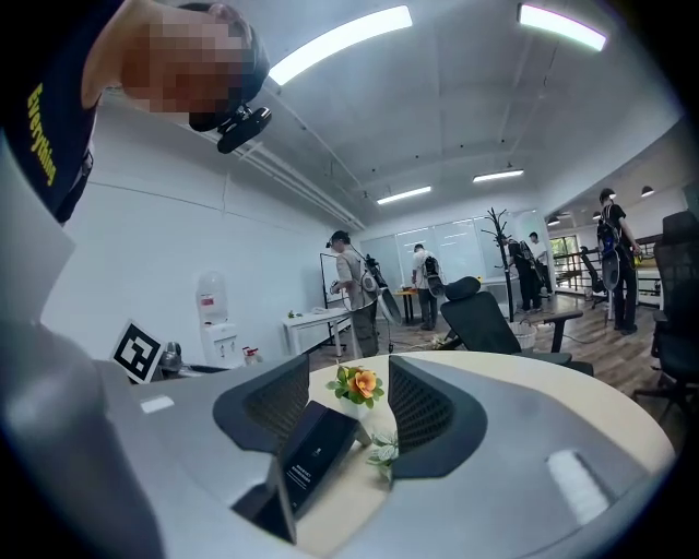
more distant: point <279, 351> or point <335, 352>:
point <335, 352>
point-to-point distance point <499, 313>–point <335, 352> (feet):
7.7
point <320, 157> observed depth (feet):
9.4
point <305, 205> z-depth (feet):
10.3
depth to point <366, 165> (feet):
10.9
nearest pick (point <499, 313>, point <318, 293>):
point <499, 313>
